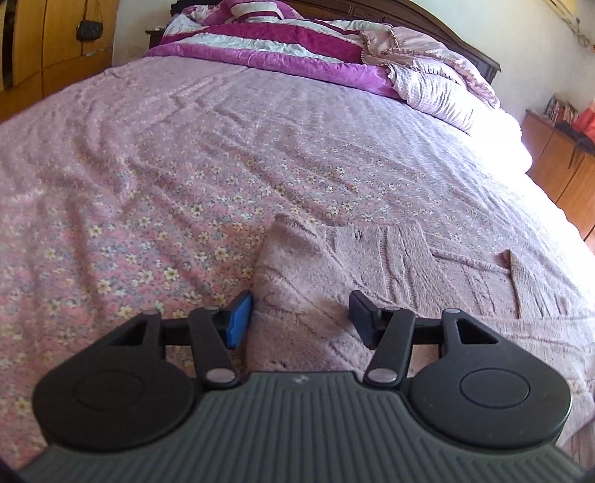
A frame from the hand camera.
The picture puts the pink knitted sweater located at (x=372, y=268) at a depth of 8.2 inches.
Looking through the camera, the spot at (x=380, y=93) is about 36.6 inches away.
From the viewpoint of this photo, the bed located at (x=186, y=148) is 11.8 inches away.
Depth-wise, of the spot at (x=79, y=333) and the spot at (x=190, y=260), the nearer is the spot at (x=79, y=333).
